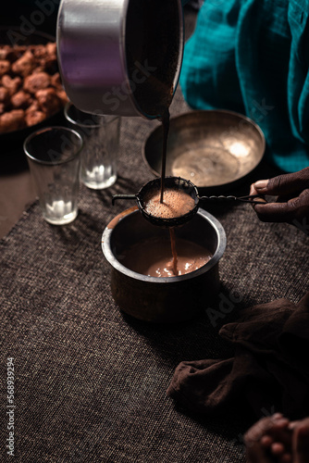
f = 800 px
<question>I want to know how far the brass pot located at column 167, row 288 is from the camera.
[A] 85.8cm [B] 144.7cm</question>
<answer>A</answer>
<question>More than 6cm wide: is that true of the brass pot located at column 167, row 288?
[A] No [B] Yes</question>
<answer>B</answer>
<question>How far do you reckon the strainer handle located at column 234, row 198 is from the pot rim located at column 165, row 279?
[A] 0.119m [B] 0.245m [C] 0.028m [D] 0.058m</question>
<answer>A</answer>
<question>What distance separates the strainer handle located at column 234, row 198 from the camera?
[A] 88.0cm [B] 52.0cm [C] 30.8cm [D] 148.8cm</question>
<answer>A</answer>
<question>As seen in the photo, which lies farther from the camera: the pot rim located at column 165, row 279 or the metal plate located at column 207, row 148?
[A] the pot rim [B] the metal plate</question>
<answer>B</answer>
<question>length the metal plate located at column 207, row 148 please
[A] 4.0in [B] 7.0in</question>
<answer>B</answer>
